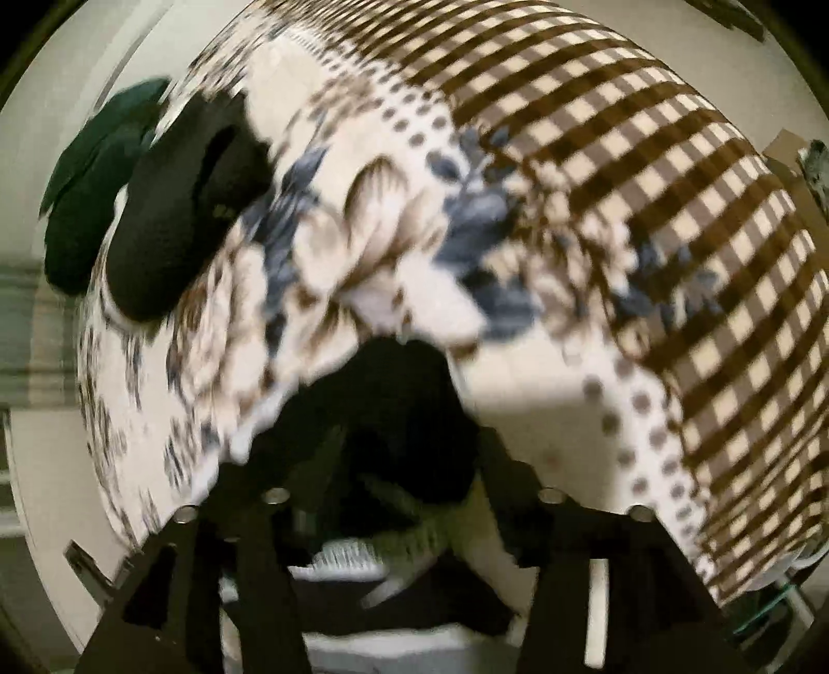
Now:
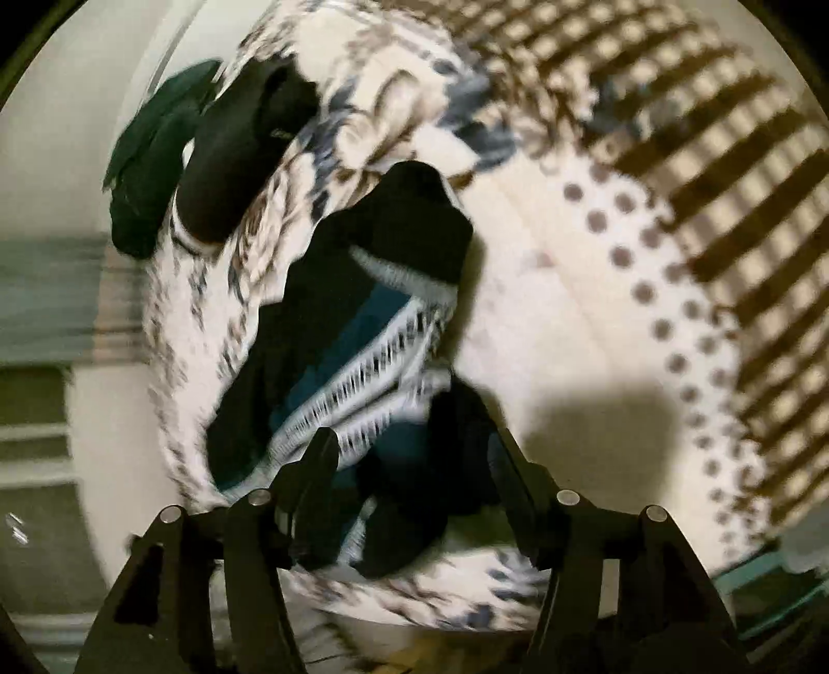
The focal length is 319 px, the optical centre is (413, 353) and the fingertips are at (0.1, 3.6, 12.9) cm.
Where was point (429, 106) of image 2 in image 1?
[421, 226]
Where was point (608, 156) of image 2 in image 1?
[636, 347]
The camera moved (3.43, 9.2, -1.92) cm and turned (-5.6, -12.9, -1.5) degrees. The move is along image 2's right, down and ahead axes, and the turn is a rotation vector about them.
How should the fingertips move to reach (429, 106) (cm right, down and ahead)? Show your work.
In image 1: (421, 226)
Lens distortion: too large to triangulate
Estimated depth ~ 18.4 cm
Right of the camera ~ 1.1 cm
Down from the camera ~ -18.3 cm
From the fingertips = (right, down, depth) - fingertips = (1.1, -18.3, 18.4) - (0.1, 3.6, 12.9) = (1.0, -21.9, 5.5) cm
Between the fingers? no
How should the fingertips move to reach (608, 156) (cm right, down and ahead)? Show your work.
In image 1: (636, 347)
Lens distortion: too large to triangulate
Estimated depth ~ 12.0 cm
Right of the camera ~ 10.2 cm
Down from the camera ~ -10.3 cm
From the fingertips = (right, down, depth) - fingertips = (10.2, -10.3, 12.0) - (0.1, 3.6, 12.9) = (10.1, -13.9, -0.9) cm
Between the fingers? no
